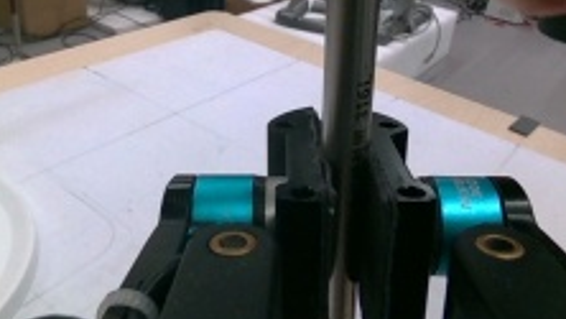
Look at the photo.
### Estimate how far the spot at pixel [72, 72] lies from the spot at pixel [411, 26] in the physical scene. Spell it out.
One hundred seventy centimetres.

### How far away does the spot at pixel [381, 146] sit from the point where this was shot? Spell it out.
Ten centimetres.

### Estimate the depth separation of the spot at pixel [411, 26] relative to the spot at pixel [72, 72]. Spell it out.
One hundred fifty-one centimetres.

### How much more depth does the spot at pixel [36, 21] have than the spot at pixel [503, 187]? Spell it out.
Two hundred one centimetres.

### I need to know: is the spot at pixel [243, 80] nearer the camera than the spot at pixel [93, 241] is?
Nope.

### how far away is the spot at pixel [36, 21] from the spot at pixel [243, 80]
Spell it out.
One hundred eighty-four centimetres.

